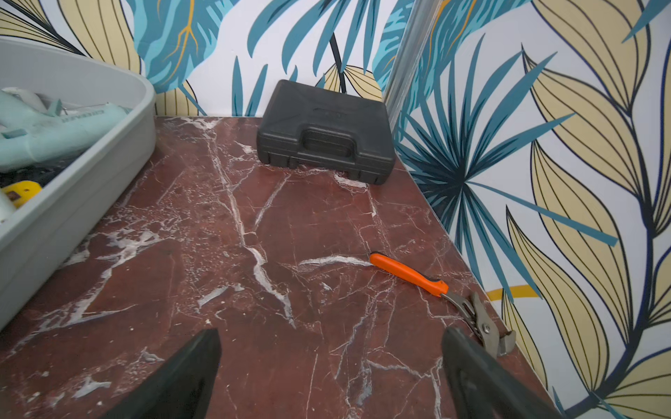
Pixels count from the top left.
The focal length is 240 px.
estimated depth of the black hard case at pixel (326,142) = 40.2cm
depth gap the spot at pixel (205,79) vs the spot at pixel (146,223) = 14.3cm
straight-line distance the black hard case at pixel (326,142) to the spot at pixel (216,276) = 25.3cm
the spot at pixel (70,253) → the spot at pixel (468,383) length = 38.1cm
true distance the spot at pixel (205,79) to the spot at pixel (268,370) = 47.3cm
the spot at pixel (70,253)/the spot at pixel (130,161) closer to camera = the spot at pixel (70,253)
